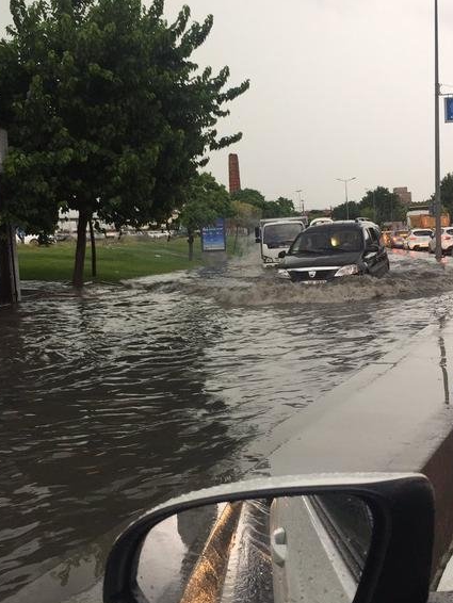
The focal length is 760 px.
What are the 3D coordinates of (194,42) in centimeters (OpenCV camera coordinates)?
(-83, -678, 1980)

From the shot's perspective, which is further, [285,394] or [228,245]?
[228,245]

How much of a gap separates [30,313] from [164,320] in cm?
322

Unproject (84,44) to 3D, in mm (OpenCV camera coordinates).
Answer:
(-3147, -5717, 16851)

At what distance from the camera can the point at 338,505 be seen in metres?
1.21

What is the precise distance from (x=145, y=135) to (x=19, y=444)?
46.2 ft

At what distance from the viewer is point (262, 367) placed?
8.21 m

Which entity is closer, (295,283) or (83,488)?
(83,488)

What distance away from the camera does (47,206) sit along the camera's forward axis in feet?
58.3

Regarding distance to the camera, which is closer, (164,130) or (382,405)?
(382,405)

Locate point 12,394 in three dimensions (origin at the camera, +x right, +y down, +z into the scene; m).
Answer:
(-2.03, 0.88, 7.22)

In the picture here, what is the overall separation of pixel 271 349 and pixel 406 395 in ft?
12.7

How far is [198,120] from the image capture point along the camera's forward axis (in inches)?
790

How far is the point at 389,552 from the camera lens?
1.08 metres

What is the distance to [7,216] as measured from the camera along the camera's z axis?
16.8m

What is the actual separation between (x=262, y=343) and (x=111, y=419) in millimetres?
4211

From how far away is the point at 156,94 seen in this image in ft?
61.4

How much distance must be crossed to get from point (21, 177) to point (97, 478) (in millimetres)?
13305

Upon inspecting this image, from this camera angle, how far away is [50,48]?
17745 millimetres

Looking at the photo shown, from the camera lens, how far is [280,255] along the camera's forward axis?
2073 centimetres

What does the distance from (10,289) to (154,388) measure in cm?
1107

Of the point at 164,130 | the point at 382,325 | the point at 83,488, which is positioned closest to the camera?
the point at 83,488

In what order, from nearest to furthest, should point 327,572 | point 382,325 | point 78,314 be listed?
point 327,572
point 382,325
point 78,314
